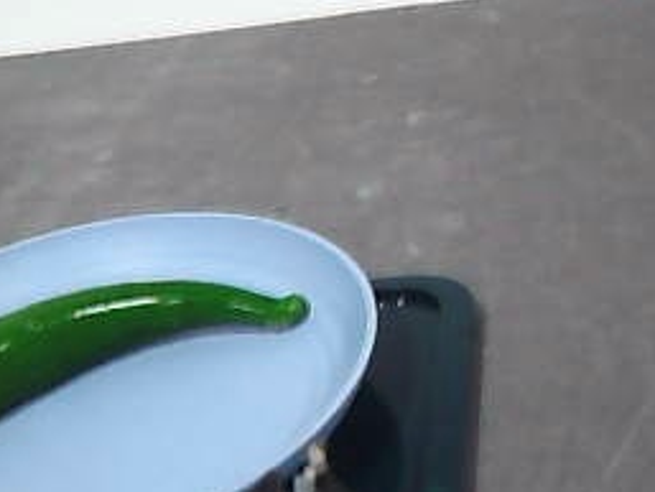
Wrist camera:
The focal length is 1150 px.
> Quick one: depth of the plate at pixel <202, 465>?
The plate at pixel <202, 465> sits about 0.348 metres away.
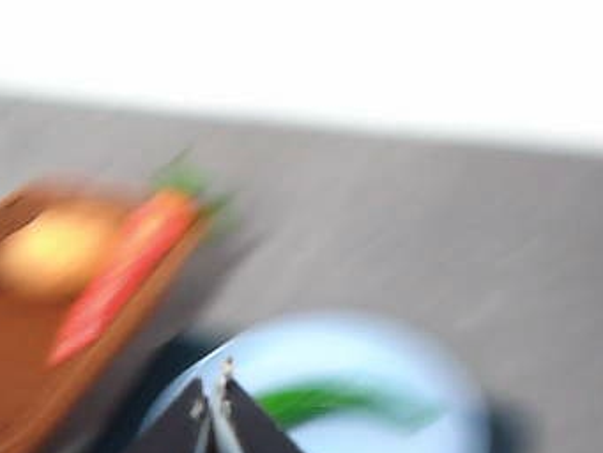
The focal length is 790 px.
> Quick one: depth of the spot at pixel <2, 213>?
The spot at pixel <2, 213> sits about 0.646 metres away.
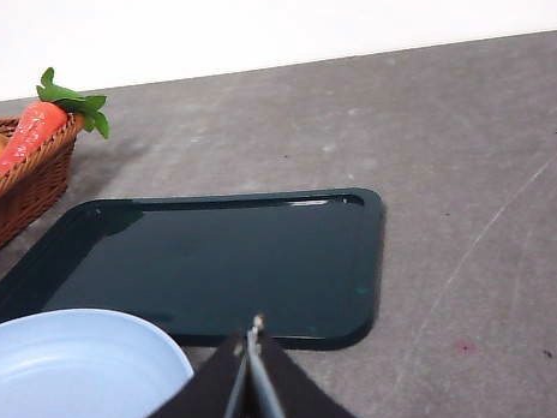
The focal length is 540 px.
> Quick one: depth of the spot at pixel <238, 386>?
The spot at pixel <238, 386> sits about 0.100 metres away.
